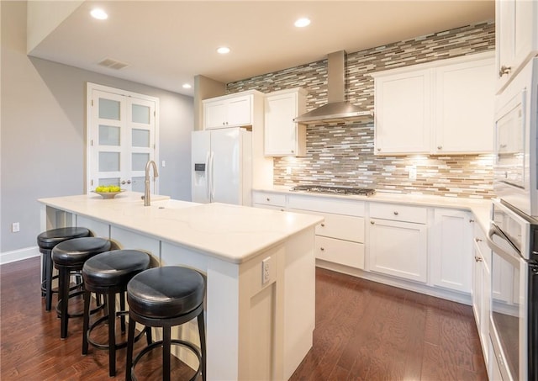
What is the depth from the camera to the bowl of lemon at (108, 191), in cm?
270.5
